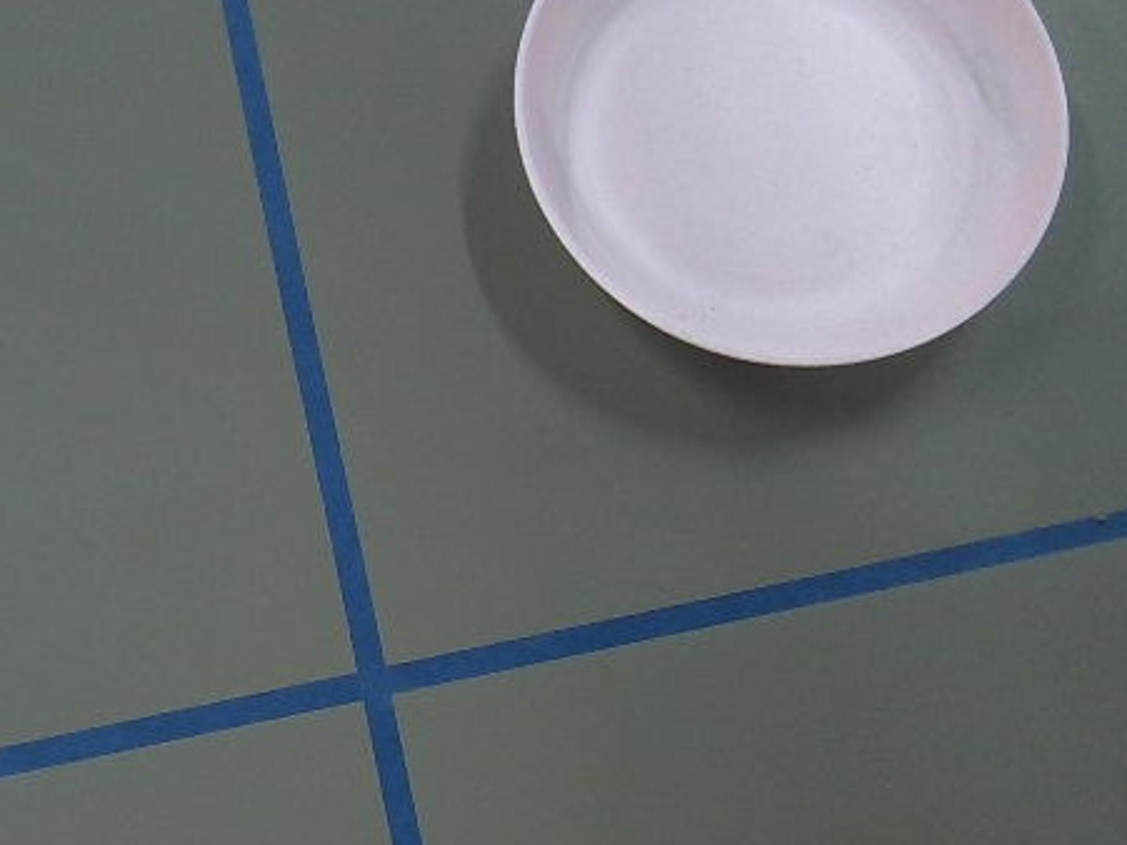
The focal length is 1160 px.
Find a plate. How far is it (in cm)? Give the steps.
Position in the image: (803, 176)
Edges: (528, 176), (1063, 176)
Size in pixels = 1063 - 528 = 535 px
True size ≈ 19.1 cm
Depth = focal length × true size / size in pixels = 1160 × 19.1 / 535 = 41.4 cm
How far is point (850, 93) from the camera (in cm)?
44.0
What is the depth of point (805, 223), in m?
0.431
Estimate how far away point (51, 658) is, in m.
0.408
